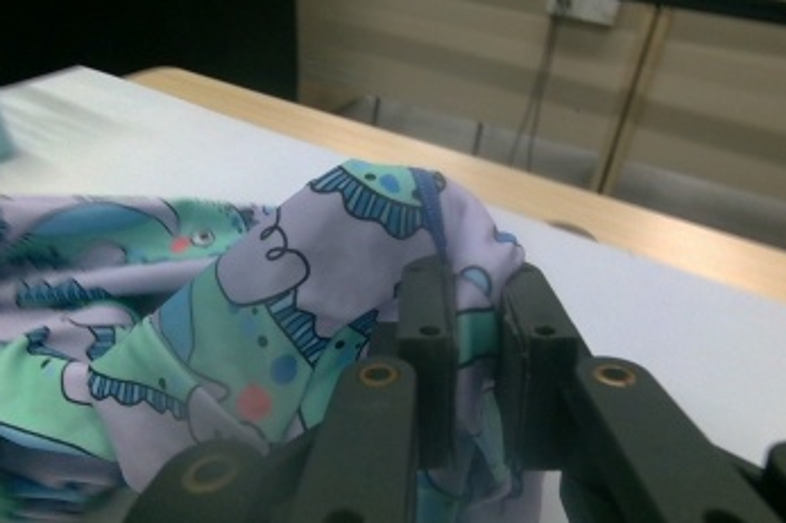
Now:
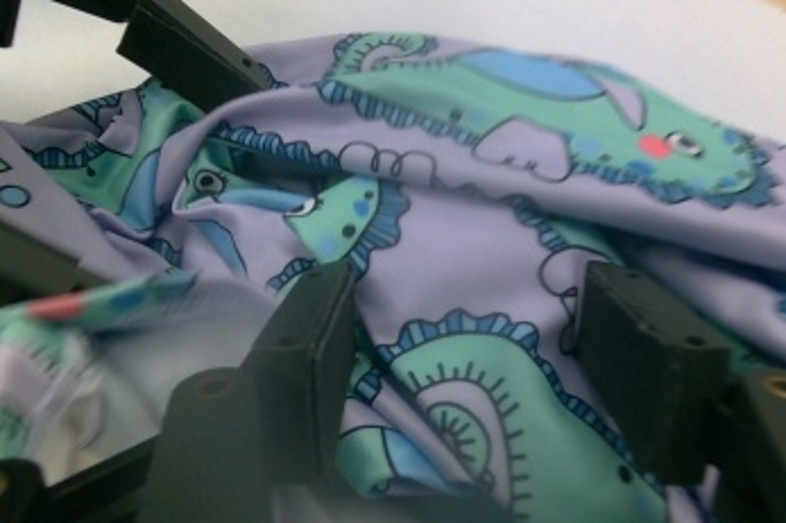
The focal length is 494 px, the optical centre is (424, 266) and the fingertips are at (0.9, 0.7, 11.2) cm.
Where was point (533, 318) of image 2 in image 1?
[80, 397]
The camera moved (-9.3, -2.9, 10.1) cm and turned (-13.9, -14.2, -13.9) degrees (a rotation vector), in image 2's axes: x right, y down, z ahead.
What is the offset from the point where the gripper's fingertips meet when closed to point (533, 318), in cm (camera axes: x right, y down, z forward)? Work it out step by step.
Same point in image 1: (80, 397)
Lens distortion: small
With the camera's turn undone = (80, 397) rotated by (13.9, 14.2, 13.9) degrees = (236, 206)
Disparity in x = 236 - 533 = -297 px
Pixels from centre = 236 - 424 = -188 px
Depth = (focal length * move right - pixels from centre * move ahead) / disparity = (494 * (-9.3) - (-188) * 10.1) / (-297) = (-4594.2 - (-1898.8)) / (-297) = -2695.4 / (-297) = 9.1 cm
Right of the camera = (x - centre x) * depth / focal length = (533 - 424) * 9.1 / 494 = 2.0 cm
Down from the camera = (y - centre y) * depth / focal length = (318 - 266) * 9.1 / 494 = 1.0 cm
From the fingertips = (right, down, depth) - fingertips = (2.0, 1.0, 9.1) - (0.9, 0.7, 11.2) = (1.1, 0.3, -2.1) cm
Would the fingertips close on that exact spot? yes
